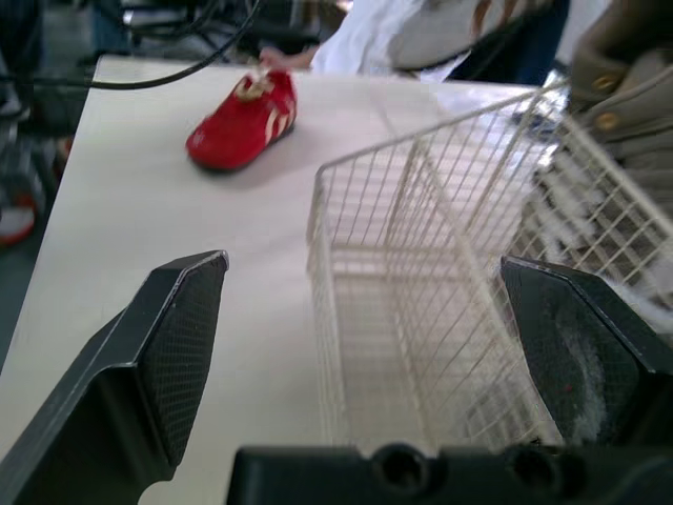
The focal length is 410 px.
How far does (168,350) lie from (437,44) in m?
0.938

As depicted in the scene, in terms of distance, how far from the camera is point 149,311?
0.218 ft

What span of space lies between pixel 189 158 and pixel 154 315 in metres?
0.408

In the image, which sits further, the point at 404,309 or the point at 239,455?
the point at 404,309

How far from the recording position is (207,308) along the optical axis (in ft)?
0.277

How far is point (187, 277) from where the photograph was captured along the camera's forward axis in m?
0.076

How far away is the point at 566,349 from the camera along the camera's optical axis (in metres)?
0.074

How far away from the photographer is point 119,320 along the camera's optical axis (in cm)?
6.5

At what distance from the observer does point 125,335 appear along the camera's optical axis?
0.062 m

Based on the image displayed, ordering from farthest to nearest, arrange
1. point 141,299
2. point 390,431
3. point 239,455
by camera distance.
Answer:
point 390,431 → point 141,299 → point 239,455

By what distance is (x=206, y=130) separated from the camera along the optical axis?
1.405 ft

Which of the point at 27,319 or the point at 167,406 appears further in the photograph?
the point at 27,319

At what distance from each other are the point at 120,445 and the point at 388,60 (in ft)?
3.109

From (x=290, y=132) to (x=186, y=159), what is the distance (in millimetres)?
134

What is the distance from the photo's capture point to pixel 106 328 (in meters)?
0.064

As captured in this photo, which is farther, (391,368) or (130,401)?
(391,368)

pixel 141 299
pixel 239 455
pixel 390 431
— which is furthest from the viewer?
pixel 390 431

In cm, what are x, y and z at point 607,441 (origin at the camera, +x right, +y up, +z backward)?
(4.3, -3.0, -6.4)

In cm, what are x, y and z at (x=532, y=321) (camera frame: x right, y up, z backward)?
(4.2, -1.5, -8.8)

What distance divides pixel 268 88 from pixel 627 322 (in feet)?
1.504

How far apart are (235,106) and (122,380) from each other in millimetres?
435

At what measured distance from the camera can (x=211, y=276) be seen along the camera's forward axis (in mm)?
89

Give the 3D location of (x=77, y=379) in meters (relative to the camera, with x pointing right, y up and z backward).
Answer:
(-0.036, -0.017, -0.056)
